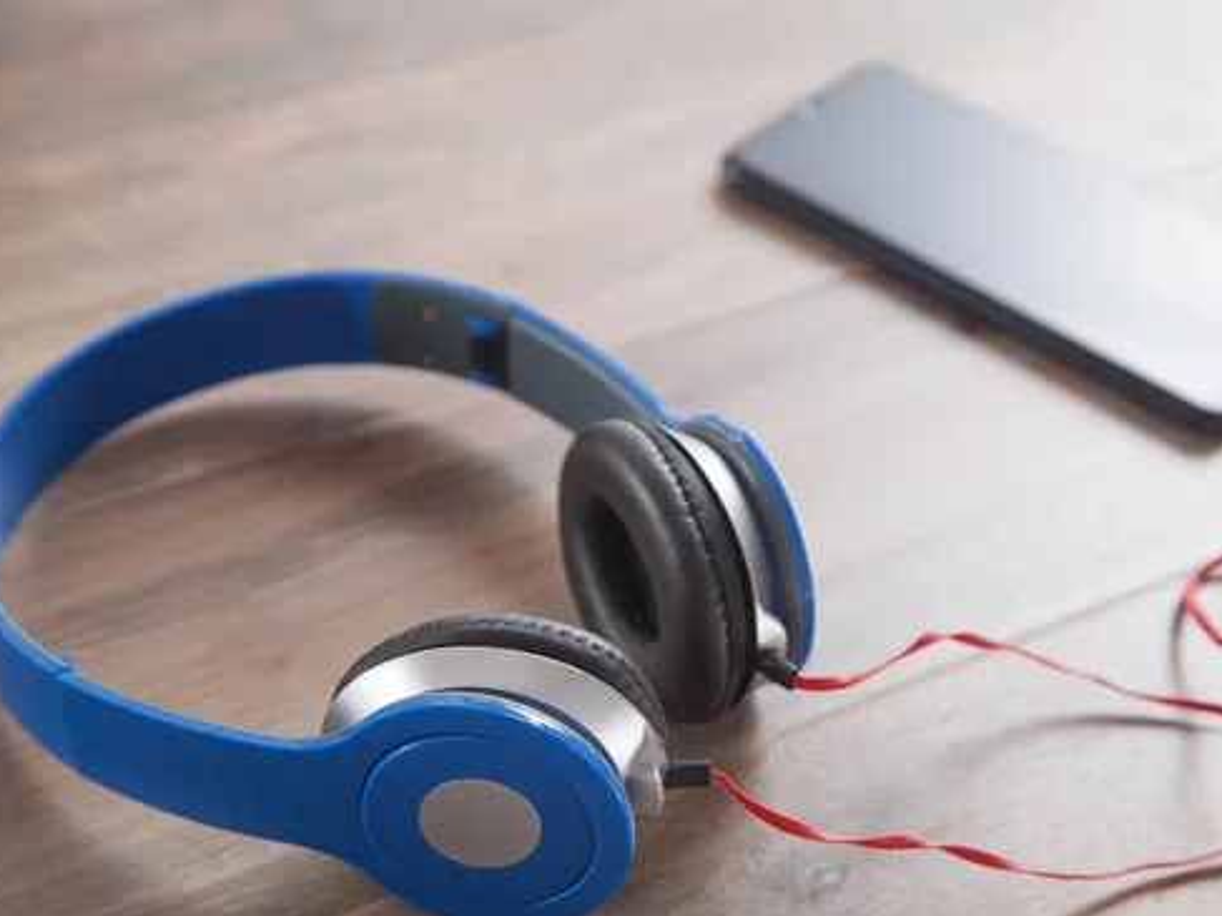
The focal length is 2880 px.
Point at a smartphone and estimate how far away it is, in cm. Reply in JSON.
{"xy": [1042, 247], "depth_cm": 72.4}
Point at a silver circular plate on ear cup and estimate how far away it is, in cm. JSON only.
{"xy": [525, 693], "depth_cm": 52.7}
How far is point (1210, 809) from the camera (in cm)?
59.7
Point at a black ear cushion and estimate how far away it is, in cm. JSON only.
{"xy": [525, 643], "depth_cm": 53.5}
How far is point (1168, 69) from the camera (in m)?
0.81
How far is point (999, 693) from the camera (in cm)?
62.0
